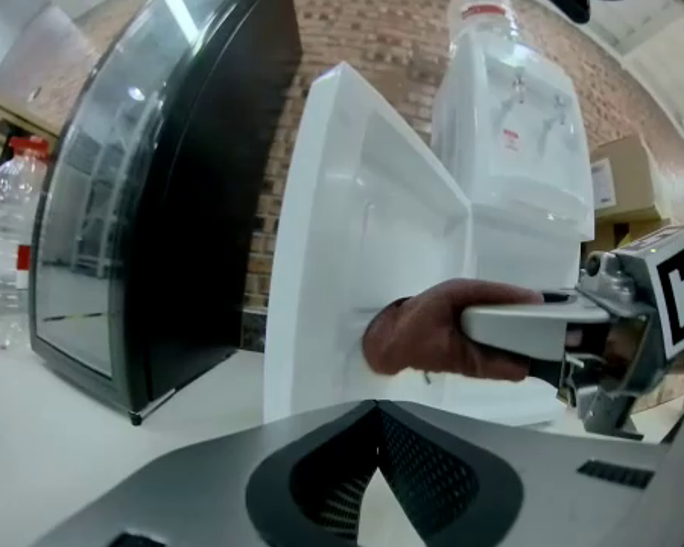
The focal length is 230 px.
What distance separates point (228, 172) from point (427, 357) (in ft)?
1.816

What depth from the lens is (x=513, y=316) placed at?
12.4cm

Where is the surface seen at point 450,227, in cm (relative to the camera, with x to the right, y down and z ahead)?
(16.1, -7.2, 31.6)

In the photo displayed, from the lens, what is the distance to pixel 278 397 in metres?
0.130

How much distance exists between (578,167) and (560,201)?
0.170 metres

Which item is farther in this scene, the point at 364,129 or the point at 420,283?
the point at 420,283

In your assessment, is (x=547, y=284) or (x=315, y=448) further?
(x=547, y=284)

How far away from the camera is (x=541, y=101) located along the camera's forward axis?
32.2 centimetres

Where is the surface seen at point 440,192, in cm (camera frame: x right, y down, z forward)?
(11.9, -10.3, 26.0)

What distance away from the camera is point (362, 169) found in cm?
19.2

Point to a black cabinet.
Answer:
(154, 189)

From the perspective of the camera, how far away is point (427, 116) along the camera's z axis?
2.324 feet

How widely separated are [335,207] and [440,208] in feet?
0.717

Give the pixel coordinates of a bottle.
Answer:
(2, 242)

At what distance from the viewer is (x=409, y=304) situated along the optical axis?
0.582 feet

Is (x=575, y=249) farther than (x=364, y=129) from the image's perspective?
Yes

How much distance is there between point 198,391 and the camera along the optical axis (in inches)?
14.68

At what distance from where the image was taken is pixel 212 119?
0.385m

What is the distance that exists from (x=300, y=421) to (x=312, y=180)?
0.119m
